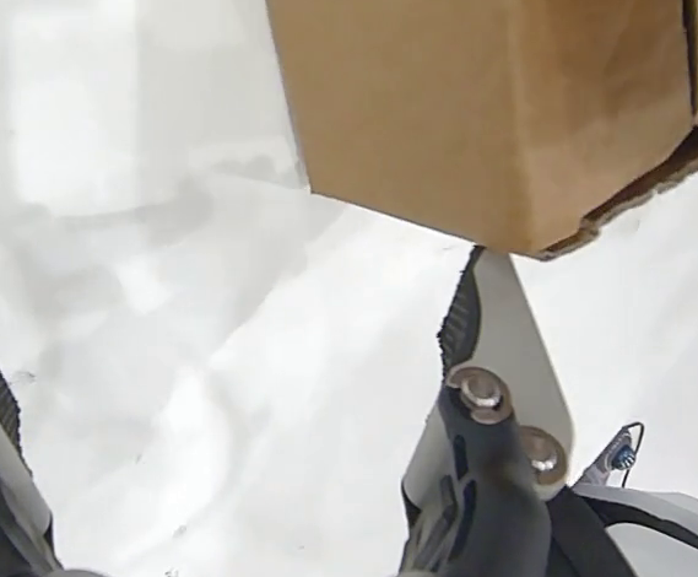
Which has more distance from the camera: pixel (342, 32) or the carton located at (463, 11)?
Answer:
I think pixel (342, 32).
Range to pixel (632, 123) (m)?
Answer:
It's 0.111 m away.
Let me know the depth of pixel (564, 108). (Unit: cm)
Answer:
10.2 cm.
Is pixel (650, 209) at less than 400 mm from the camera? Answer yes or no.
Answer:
Yes.
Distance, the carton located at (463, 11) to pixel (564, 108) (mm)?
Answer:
Straight line: 23 mm.
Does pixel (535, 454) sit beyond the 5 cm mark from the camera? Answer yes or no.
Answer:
Yes.
